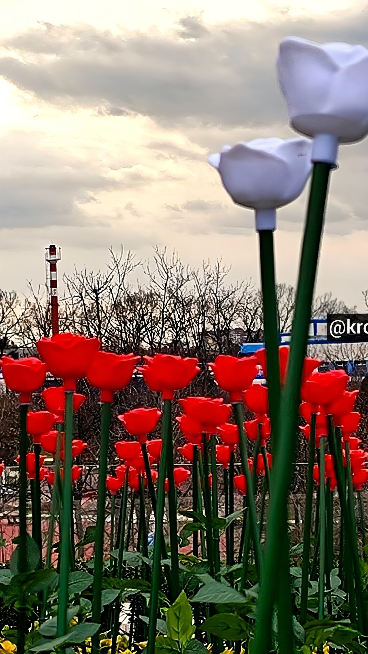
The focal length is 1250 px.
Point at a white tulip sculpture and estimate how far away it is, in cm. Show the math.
Location: (264, 174)
Endpoints: (222, 184), (310, 163)
Size in the image = √((310 − 222)² + (184 − 163)²) = 90 px
Physical size ≈ 8.3 cm
Distance from the camera = focal length × physical size / size in the image = 1250 × 8.3 / 90 = 115.3 cm
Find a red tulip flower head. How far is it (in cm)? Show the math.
Location: (68, 356)
Endpoints: (37, 349), (90, 361)
Size in the image = √((90 − 37)² + (361 − 349)²) = 54 px
Physical size ≈ 7.2 cm
Distance from the camera = focal length × physical size / size in the image = 1250 × 7.2 / 54 = 166.7 cm
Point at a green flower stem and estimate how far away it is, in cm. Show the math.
Location: (65, 522)
Endpoints: (61, 634), (69, 393)
Size in the image = √((69 − 61)² + (634 − 393)²) = 241 px
Physical size ≈ 30.9 cm
Distance from the camera = focal length × physical size / size in the image = 1250 × 30.9 / 241 = 160.3 cm
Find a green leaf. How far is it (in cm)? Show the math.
Location: (180, 620)
Endpoints: (181, 591), (181, 645)
Size in the image = 645 − 591 = 54 px
Physical size ≈ 7.3 cm
Distance from the camera = focal length × physical size / size in the image = 1250 × 7.3 / 54 = 169.0 cm
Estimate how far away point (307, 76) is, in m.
1.077
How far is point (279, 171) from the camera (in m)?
1.154
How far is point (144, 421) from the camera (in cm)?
207.5
